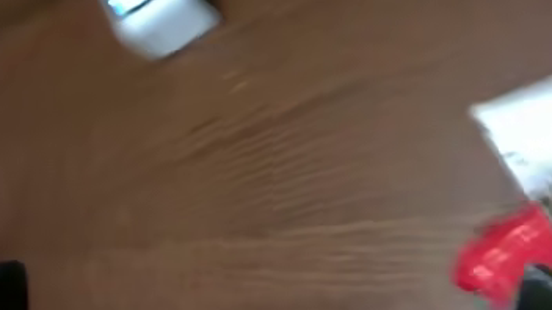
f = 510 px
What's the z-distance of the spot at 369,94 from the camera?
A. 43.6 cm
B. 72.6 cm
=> A.
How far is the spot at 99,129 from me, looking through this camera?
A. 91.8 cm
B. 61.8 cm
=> B.
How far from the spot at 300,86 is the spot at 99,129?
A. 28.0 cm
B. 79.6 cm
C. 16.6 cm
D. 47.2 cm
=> A.
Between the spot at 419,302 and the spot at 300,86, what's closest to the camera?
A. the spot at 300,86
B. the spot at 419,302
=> B.
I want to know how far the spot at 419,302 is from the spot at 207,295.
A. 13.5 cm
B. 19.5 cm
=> B.
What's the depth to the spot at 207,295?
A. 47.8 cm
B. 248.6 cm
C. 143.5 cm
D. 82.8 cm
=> A.
